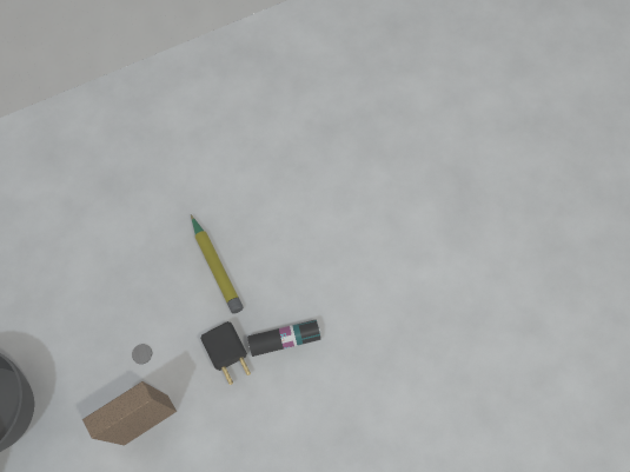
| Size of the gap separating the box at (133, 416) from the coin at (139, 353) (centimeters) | 4 |
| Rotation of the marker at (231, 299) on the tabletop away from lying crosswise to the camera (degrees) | 63 |
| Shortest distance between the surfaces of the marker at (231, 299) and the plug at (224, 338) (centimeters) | 1 |
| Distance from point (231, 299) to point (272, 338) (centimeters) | 6 |
